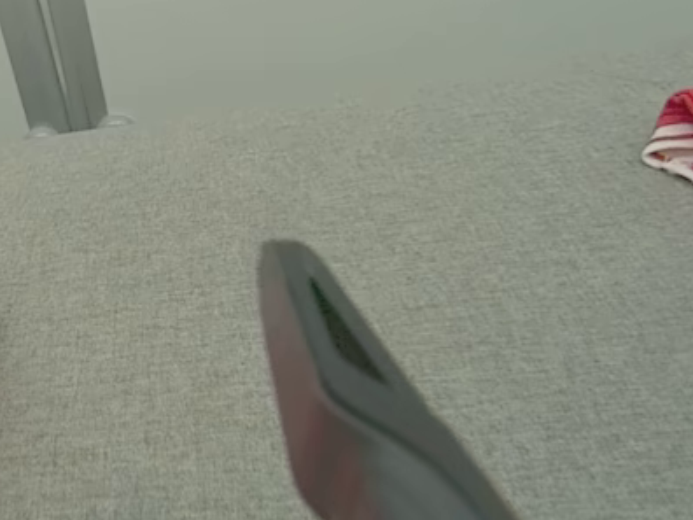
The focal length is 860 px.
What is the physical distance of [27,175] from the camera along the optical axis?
1.294 ft

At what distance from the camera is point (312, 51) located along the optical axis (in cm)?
74.0

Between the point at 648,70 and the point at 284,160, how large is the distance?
17.7cm

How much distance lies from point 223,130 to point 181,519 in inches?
9.29

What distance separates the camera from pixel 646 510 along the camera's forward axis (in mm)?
243

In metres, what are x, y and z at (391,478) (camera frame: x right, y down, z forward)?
(0.003, 0.019, 0.080)

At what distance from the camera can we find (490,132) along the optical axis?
40.2 cm

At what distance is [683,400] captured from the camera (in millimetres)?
271

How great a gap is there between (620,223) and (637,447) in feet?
0.336

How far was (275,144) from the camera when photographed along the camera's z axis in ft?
1.329

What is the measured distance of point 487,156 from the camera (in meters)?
0.381

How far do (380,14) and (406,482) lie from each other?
0.687 metres

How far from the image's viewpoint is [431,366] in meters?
0.279

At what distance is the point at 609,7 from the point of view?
76.1 centimetres

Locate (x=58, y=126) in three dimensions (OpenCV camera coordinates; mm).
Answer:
(-249, -119, 743)

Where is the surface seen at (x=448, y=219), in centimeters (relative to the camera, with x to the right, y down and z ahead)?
(3.5, -1.5, 34.3)
